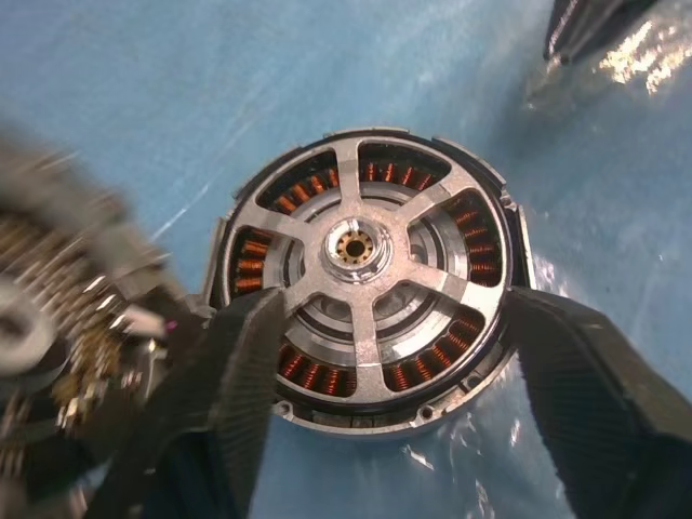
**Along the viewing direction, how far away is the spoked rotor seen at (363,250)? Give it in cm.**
Approx. 11.3 centimeters.

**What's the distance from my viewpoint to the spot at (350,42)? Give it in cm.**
Approx. 20.9 centimeters.

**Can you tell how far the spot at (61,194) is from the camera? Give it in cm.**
Approx. 8.4 centimeters.

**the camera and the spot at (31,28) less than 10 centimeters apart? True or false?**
False.

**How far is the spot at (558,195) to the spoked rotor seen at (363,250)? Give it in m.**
Approx. 0.090 meters.

